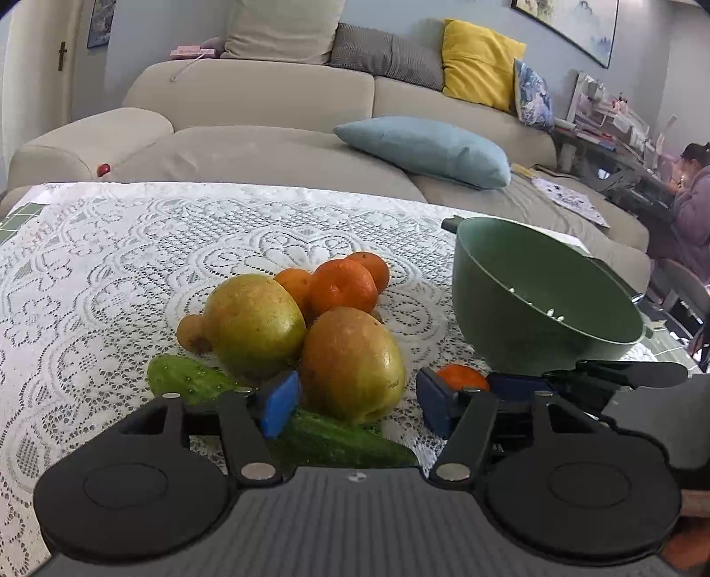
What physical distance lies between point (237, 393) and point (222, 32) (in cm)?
152.3

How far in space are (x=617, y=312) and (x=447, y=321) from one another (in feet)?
0.602

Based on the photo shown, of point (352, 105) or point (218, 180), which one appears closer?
point (218, 180)

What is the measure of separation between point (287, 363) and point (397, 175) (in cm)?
64.0

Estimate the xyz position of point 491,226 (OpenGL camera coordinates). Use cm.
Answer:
(13.8, 7.2, -31.5)

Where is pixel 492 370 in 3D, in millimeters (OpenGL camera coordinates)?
(113, -62, -255)

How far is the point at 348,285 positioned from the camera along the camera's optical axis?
21.9 centimetres

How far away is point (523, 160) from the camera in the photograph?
4.394 ft

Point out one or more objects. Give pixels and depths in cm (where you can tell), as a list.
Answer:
- longan (192, 333): 19.8 cm
- white lace cloth (111, 266)
- beige sofa (266, 111): 104.2 cm

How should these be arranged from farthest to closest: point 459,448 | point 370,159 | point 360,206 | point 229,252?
point 370,159
point 360,206
point 229,252
point 459,448

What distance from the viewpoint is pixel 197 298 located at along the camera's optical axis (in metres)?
0.260

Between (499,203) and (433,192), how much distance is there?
0.176m

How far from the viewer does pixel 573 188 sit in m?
1.134

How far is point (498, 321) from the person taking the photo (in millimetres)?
214

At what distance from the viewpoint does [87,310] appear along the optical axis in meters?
0.214

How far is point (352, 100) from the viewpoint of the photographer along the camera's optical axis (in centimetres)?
110.3

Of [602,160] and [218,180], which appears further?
[602,160]

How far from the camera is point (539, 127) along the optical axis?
1290 millimetres
